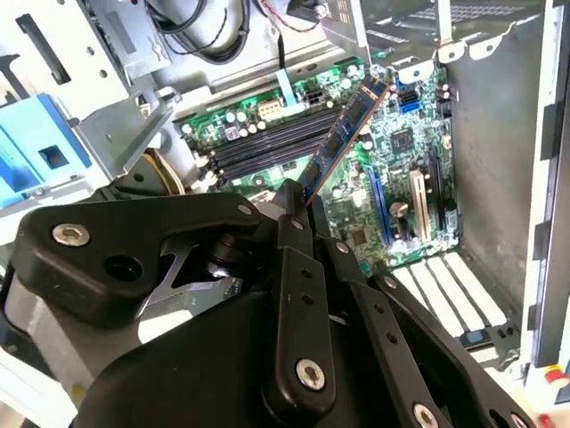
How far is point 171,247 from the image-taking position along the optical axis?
89mm

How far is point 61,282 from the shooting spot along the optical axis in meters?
0.063

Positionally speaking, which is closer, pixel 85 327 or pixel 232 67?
pixel 85 327

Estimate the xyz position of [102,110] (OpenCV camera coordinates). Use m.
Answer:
(-0.108, -0.061, 0.208)

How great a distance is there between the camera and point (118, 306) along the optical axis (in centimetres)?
6.4

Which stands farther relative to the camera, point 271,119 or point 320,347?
point 271,119

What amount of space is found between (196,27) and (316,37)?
0.335 feet

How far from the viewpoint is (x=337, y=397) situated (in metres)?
0.067

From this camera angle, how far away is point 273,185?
360 mm

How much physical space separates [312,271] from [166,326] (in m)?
0.198

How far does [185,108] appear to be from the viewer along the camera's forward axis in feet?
1.061

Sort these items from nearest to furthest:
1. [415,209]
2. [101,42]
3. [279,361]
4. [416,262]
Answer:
[279,361]
[101,42]
[415,209]
[416,262]

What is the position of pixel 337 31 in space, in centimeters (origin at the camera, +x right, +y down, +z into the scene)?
(3.7, -12.3, 23.7)

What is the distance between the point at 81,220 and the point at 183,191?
0.290m

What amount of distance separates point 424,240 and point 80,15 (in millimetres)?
375

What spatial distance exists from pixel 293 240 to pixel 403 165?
28.1cm

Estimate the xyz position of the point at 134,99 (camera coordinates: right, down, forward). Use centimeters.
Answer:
(-10.9, -8.2, 25.4)

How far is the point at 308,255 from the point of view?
0.103 metres

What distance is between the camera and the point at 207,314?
7.3cm

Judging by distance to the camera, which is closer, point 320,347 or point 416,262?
point 320,347

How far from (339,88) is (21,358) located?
297mm

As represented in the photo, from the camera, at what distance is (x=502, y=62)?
0.234m

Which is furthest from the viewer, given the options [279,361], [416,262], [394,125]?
[416,262]
